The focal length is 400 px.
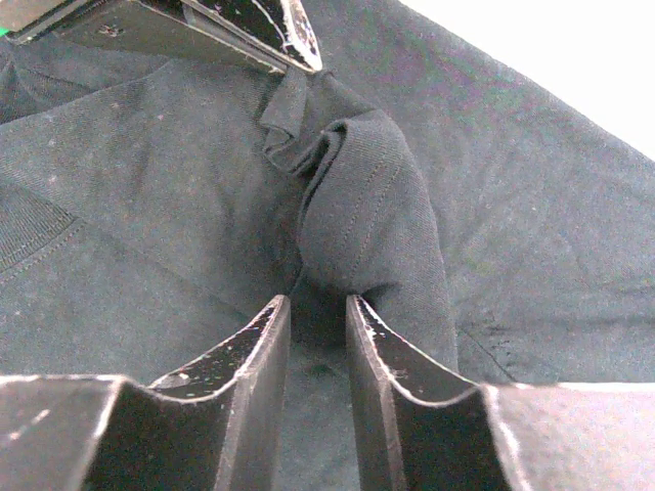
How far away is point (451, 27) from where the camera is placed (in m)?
0.18

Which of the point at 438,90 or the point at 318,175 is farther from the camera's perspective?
the point at 438,90

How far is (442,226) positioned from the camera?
0.16 m

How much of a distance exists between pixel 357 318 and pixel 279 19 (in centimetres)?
8.6

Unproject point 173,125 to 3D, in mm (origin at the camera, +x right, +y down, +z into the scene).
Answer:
(-57, -46, 148)

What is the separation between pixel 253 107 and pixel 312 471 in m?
0.14

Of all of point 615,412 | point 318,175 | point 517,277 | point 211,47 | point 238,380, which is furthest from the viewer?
point 517,277

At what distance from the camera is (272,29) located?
0.357ft

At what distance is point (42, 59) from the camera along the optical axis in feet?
0.47

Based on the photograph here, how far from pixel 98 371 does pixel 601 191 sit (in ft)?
0.70

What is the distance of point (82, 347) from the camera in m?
0.14

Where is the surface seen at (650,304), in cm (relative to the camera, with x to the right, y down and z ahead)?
(14.0, 2.4, 17.2)

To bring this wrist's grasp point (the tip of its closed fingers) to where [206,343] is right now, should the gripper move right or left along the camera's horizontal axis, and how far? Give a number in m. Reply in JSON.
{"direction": "left", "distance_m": 0.041}

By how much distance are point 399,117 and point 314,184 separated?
2.07 inches

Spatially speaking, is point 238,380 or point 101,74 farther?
point 101,74

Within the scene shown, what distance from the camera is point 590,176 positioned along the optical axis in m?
0.17

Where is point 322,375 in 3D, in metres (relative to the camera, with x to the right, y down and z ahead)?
(-0.002, 0.048, 0.152)

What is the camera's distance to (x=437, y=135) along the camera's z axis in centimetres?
16.6

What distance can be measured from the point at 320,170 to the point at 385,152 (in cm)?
2.3

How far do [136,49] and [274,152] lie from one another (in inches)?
2.35

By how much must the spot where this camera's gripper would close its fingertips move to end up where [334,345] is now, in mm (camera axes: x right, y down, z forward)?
(6, 16, 3)

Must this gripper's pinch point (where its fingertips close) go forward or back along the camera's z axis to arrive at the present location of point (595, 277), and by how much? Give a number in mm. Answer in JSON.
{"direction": "forward", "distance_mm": 20}

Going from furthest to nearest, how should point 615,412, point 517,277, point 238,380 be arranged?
point 517,277, point 238,380, point 615,412

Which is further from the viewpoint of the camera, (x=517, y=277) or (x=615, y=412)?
(x=517, y=277)

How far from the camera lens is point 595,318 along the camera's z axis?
0.17m

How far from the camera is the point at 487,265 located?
0.16 meters

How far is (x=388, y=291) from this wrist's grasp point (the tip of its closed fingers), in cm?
2.7
